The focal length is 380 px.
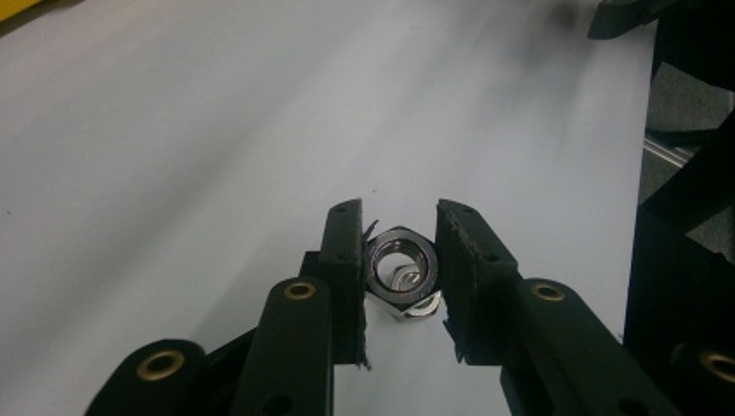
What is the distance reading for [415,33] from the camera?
0.783ft

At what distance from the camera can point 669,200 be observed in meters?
0.414

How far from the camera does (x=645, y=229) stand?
339mm

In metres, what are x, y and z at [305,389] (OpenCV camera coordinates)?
(-0.008, 0.024, 0.049)

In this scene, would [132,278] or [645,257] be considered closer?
[132,278]

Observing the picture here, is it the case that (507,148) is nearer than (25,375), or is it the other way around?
(25,375)

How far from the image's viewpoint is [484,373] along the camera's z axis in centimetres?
15.2

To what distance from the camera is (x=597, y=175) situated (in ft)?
0.705

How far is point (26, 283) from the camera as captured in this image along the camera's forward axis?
0.133 metres

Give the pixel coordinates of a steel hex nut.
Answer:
(399, 269)

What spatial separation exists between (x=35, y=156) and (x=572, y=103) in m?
0.286

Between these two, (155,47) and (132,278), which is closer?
(132,278)

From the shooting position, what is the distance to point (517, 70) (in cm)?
24.3

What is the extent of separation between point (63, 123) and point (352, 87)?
0.445ft

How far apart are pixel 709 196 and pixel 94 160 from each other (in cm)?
52.3

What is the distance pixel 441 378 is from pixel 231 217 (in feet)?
0.354

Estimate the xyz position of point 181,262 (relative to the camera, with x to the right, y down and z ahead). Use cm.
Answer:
(-7.3, 2.1, 14.7)

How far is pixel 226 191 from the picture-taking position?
0.164m
